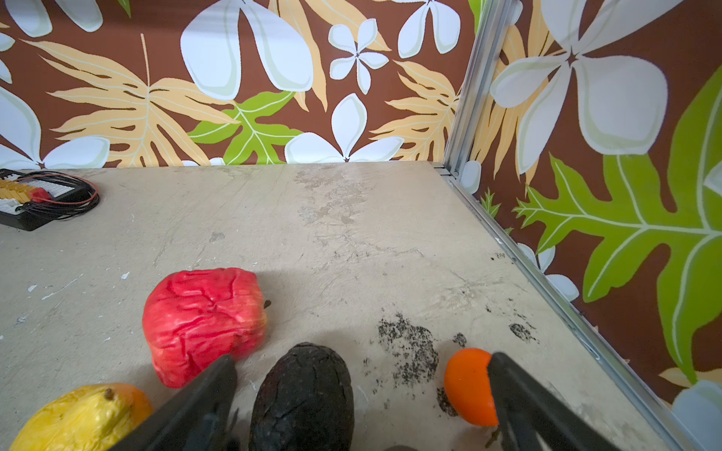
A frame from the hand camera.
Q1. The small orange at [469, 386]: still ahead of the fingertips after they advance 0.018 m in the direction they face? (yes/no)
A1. Yes

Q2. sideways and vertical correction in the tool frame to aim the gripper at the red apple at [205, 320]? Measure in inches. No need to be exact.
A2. Left: 4 in; down: 1 in

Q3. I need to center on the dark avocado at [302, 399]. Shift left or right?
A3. Left

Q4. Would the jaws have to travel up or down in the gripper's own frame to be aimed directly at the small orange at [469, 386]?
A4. Down

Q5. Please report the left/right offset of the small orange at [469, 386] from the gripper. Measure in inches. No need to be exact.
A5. Right: 3 in

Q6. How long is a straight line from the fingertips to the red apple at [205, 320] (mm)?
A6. About 109 mm

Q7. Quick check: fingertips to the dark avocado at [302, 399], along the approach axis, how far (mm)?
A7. About 16 mm

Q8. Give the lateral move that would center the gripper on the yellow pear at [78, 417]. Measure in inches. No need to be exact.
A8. Left: 5 in

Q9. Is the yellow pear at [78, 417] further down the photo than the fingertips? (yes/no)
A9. Yes

